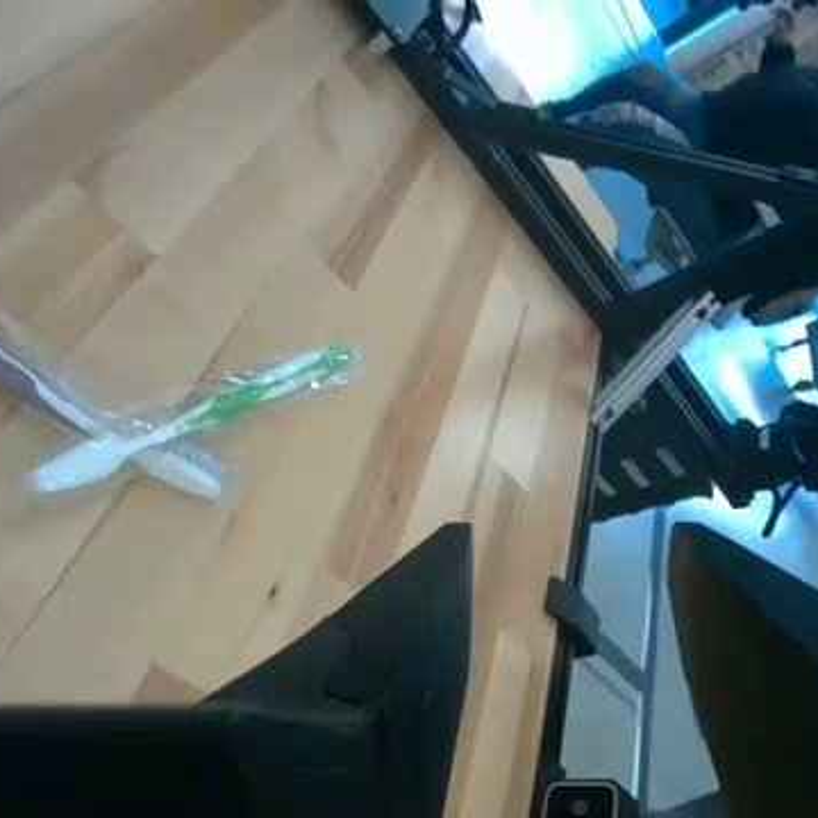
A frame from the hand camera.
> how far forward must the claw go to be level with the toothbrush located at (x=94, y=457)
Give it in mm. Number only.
149
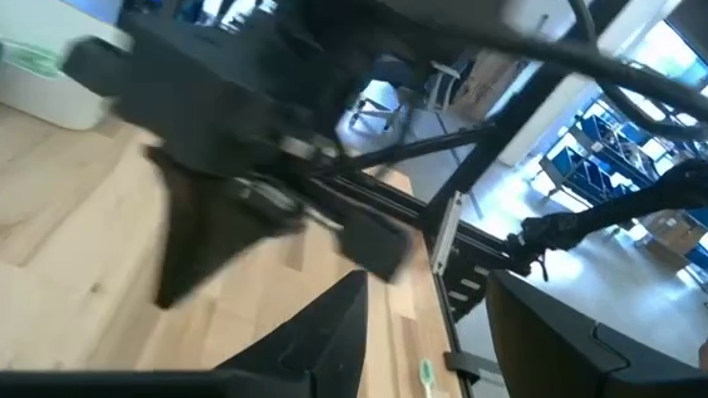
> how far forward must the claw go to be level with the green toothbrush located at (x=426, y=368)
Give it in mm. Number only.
322
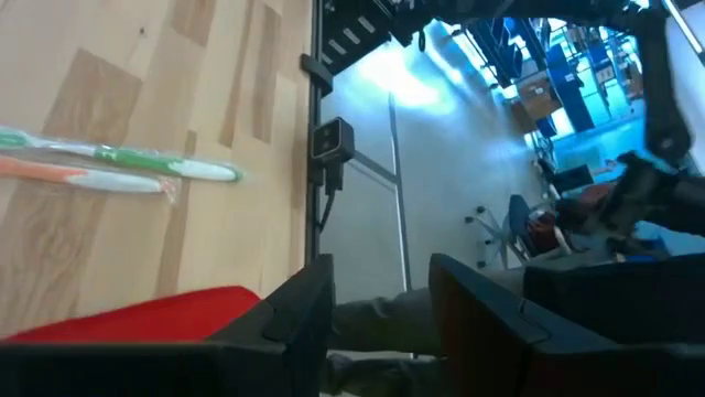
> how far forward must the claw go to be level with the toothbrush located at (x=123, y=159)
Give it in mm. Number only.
162
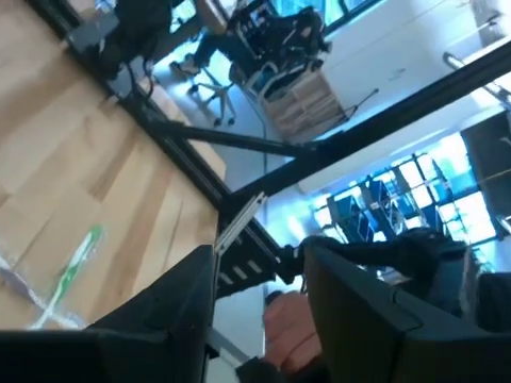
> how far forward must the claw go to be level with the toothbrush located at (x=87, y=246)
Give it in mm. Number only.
269
